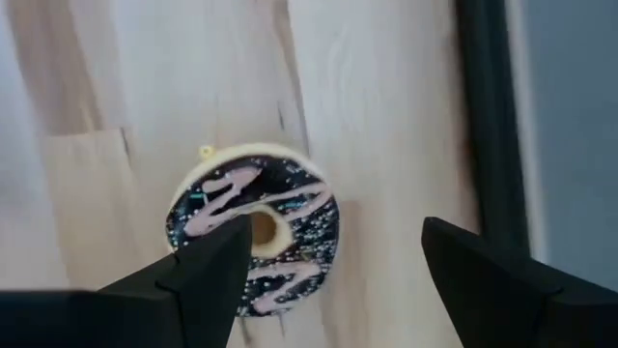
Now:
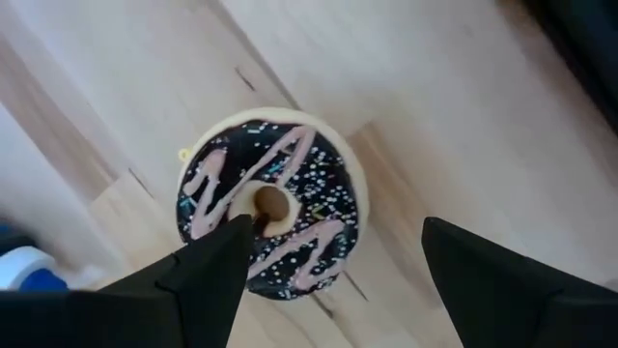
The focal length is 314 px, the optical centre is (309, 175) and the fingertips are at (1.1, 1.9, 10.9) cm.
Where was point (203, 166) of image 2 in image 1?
[233, 174]
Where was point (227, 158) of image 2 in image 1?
[257, 178]
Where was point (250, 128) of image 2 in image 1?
[288, 165]
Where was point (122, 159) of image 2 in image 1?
[120, 116]
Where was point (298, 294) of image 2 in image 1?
[252, 314]
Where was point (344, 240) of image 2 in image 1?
[313, 282]
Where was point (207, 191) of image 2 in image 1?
[224, 196]
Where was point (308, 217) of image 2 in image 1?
[296, 254]
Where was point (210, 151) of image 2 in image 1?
[245, 165]
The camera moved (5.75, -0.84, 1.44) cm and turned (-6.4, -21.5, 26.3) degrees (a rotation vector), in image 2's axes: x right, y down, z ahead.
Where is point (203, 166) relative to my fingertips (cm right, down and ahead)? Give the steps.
Same point in image 1: (233, 174)
Lens distortion: small
With the camera's turn undone = (233, 174) rotated by (6.4, 21.5, -26.3) degrees = (348, 147)
Parallax in x = 348 - 203 = 145 px
Pixels from centre = 348 - 309 = 39 px
Depth = (focal length * move right - pixels from centre * move ahead) / parallax = (314 * 5.75 - 39 * 1.44) / 145 = (1805.5 - 56.16) / 145 = 1749.34 / 145 = 12.1 cm
Right of the camera = (x - centre x) * depth / focal length = (203 - 309) * 12.1 / 314 = -4.1 cm
Down from the camera = (y - centre y) * depth / focal length = (166 - 175) * 12.1 / 314 = -0.3 cm
Offset = (right, down, depth) - fingertips = (-4.1, -0.3, 12.1) - (1.1, 1.9, 10.9) = (-5.2, -2.2, 1.2) cm
If I closed now, would that point be between the fingertips? no
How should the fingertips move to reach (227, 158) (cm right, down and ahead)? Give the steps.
Same point in image 1: (257, 178)
Lens distortion: small
With the camera's turn undone = (257, 178) rotated by (6.4, 21.5, -26.3) degrees = (371, 139)
Parallax in x = 371 - 227 = 144 px
Pixels from centre = 371 - 309 = 62 px
Depth = (focal length * move right - pixels from centre * move ahead) / parallax = (314 * 5.75 - 62 * 1.44) / 144 = (1805.5 - 89.28) / 144 = 1716.22 / 144 = 11.9 cm
Right of the camera = (x - centre x) * depth / focal length = (227 - 309) * 11.9 / 314 = -3.1 cm
Down from the camera = (y - centre y) * depth / focal length = (158 - 175) * 11.9 / 314 = -0.6 cm
Offset = (right, down, depth) - fingertips = (-3.1, -0.6, 11.9) - (1.1, 1.9, 10.9) = (-4.2, -2.5, 1.0) cm
If I closed now, would that point be between the fingertips? no
